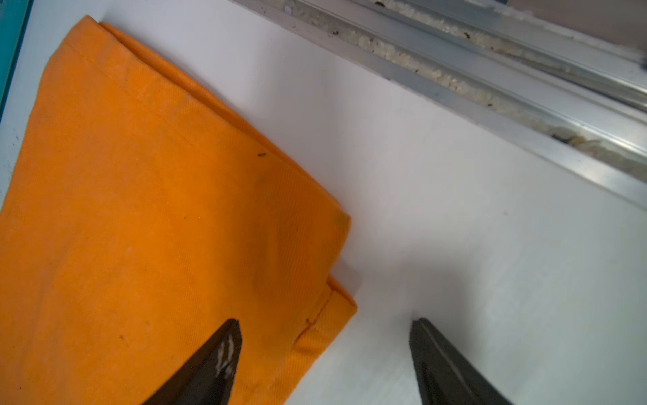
**Would panning the wrist camera slightly left bring the metal rail at (490, 105) nearer the image centre?**
no

**Going by the picture, should the orange cloth at (140, 228) be shifted left or right to make it more off-centre?**
left

**Which half of the photo, left or right, would you crop off to get rid of the metal rail at (490, 105)?**
right

